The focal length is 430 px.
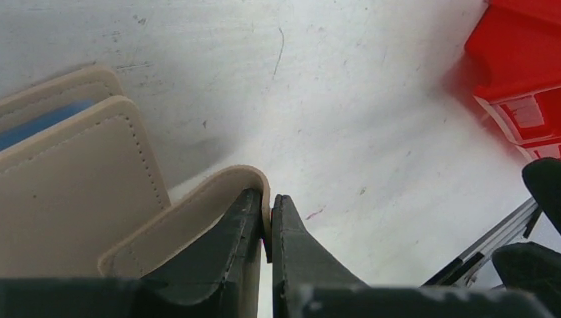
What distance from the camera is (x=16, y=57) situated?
10.4cm

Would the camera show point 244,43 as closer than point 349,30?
Yes

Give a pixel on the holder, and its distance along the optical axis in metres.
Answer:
[11, 208], 0.106 metres

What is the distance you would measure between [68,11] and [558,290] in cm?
15.8

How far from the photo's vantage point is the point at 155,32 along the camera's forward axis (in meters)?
0.124

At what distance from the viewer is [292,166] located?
20.1cm

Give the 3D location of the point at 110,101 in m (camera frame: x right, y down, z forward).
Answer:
(-0.047, -0.016, 0.119)

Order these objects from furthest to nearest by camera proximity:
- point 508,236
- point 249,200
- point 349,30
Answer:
1. point 508,236
2. point 349,30
3. point 249,200

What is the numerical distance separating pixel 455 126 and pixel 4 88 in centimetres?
27.9

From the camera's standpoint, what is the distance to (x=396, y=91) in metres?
0.230

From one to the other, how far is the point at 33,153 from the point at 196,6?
61 mm

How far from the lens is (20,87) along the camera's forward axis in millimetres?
108

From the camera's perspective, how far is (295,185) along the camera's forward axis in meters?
0.210

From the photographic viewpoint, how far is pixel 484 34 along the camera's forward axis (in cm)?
24.8

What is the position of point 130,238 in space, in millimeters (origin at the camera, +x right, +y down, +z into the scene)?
(-46, 24, 134)

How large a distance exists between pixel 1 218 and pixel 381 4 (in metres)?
0.160

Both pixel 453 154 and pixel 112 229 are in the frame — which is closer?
pixel 112 229

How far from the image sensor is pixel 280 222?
0.113m
